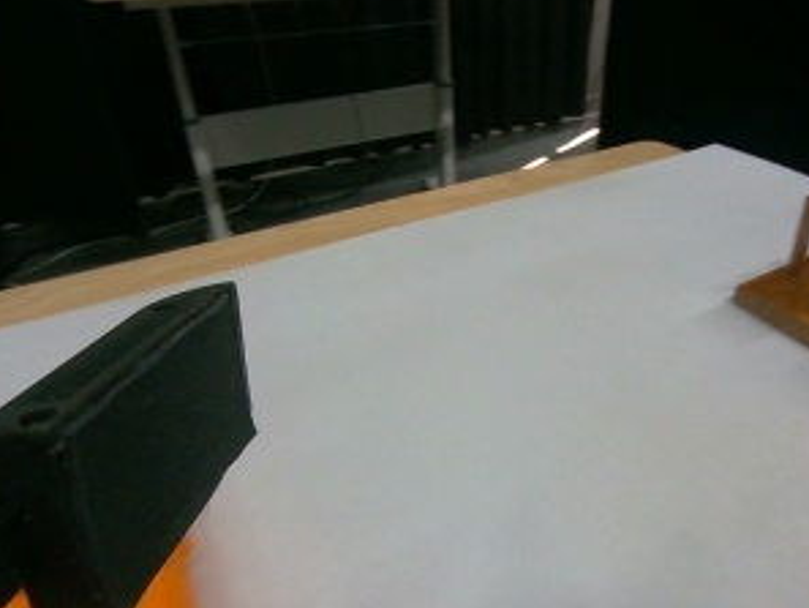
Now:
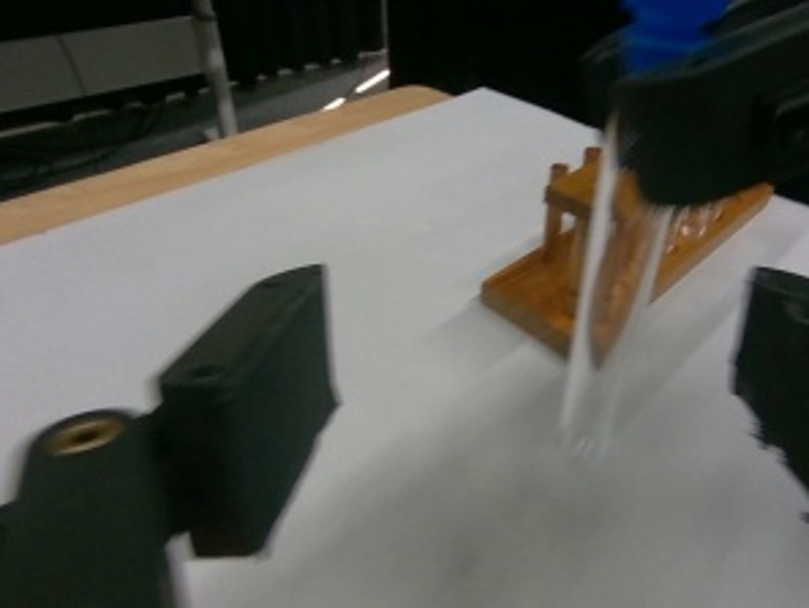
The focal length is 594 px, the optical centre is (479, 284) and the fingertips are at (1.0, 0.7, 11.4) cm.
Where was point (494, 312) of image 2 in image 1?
[744, 310]
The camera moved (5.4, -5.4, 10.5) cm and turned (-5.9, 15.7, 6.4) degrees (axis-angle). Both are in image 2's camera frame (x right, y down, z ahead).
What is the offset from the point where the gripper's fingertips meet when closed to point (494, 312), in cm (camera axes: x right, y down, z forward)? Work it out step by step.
Match in image 1: (744, 310)
Lens distortion: small
Without the rotation = (744, 310) rotated by (5.9, -15.7, -6.4) degrees = (565, 230)
Shift in y = 230 - 312 = -82 px
Pixels from centre = 230 - 284 = -54 px
Depth = (focal length · move down - pixels from centre · move ahead) / shift = (594 · (-5.4) - (-54) · 10.5) / (-82) = (-3207.6 - (-567)) / (-82) = -2640.6 / (-82) = 32.2 cm
Right of the camera = (x - centre x) · depth / focal length = (494 - 479) · 32.2 / 594 = 0.8 cm
Down from the camera = (y - centre y) · depth / focal length = (312 - 284) · 32.2 / 594 = 1.5 cm
Offset = (right, down, depth) - fingertips = (0.8, 1.5, 32.2) - (1.0, 0.7, 11.4) = (-0.2, 0.8, 20.8) cm
Between the fingers? no
